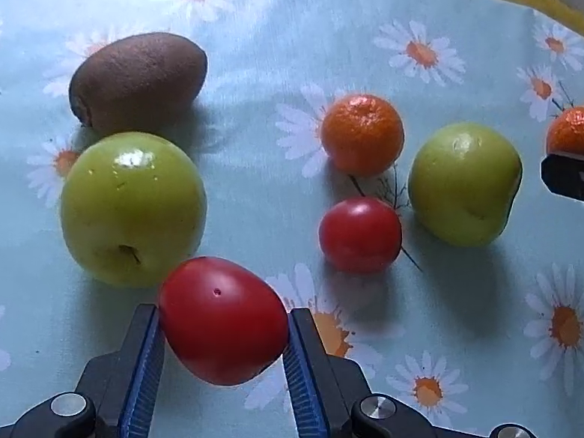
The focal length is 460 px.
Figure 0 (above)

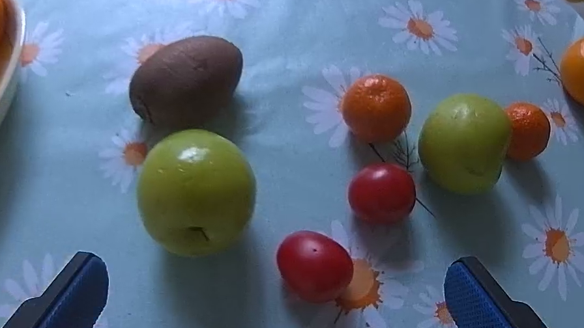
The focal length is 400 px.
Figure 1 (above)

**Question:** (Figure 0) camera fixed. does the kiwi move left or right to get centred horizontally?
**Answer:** right

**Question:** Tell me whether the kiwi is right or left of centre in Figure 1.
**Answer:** left

